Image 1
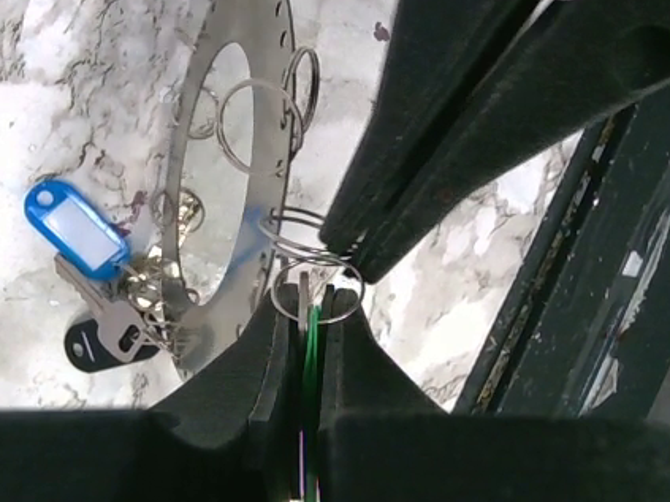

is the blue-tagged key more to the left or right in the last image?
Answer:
left
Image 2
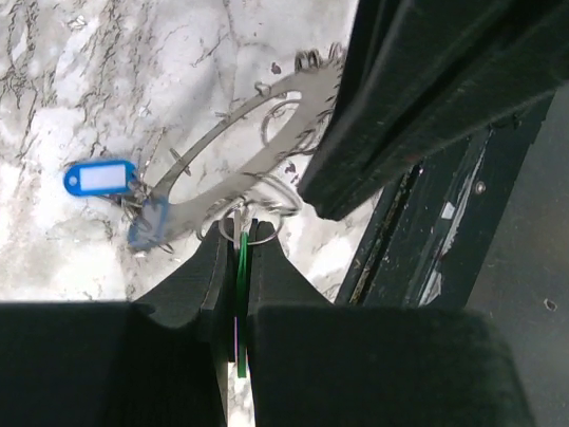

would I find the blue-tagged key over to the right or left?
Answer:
left
